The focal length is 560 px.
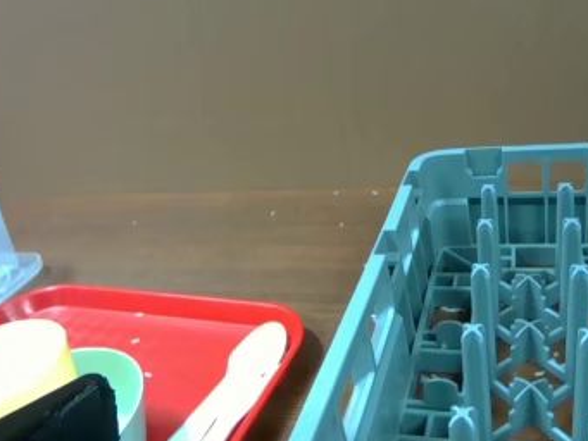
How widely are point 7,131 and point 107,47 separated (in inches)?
8.43

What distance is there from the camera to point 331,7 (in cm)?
56.9

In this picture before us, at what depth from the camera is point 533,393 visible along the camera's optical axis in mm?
289

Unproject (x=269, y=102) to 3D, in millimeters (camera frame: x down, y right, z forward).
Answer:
(-135, -26, 645)

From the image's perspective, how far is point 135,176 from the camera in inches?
30.03

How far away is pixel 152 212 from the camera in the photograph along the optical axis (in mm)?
705

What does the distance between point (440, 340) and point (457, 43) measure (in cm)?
32.0

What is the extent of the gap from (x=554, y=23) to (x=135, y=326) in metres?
0.466

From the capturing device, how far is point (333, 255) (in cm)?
52.5

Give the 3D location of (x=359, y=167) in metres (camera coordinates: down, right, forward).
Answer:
(-0.061, 0.077, 0.643)

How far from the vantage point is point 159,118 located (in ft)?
2.321

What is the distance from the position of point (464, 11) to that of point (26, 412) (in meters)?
0.538

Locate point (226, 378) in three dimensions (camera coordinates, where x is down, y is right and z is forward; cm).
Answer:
(10.4, -4.3, 38.6)

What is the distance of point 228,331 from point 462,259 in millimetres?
194

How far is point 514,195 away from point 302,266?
20.0cm

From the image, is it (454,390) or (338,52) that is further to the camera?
(338,52)

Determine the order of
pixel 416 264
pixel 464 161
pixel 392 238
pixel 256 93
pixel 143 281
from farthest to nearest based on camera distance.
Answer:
pixel 256 93 → pixel 143 281 → pixel 464 161 → pixel 416 264 → pixel 392 238

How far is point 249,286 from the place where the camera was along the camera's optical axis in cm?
50.7

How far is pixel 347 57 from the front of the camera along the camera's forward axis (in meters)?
0.589

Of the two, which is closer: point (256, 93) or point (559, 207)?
point (559, 207)

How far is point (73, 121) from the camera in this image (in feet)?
2.477

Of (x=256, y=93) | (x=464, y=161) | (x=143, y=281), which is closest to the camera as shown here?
(x=464, y=161)
